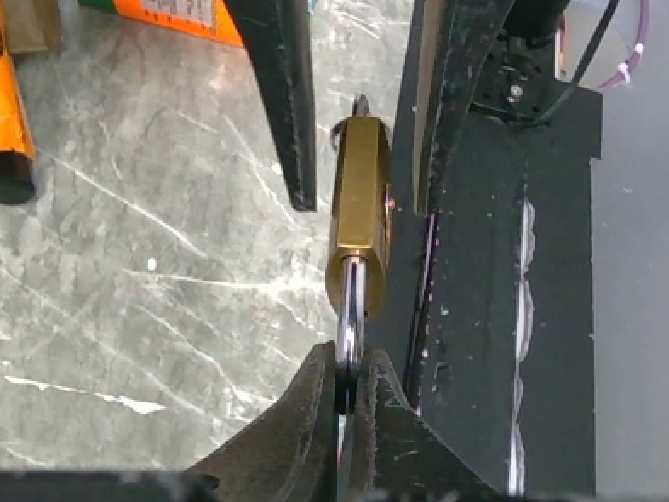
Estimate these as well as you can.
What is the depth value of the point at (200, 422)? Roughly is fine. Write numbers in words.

Thirty-eight centimetres

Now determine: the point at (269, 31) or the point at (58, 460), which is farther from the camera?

The point at (58, 460)

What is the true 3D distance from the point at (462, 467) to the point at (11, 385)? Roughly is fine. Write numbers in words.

Thirty-five centimetres

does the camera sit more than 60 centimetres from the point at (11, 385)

No

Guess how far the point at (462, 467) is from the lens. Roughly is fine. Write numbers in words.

Eight centimetres

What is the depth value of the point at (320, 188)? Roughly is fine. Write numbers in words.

Forty-six centimetres

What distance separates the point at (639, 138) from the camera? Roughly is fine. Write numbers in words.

Fifty-two centimetres

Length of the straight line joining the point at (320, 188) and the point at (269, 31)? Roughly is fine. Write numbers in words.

Thirty-three centimetres

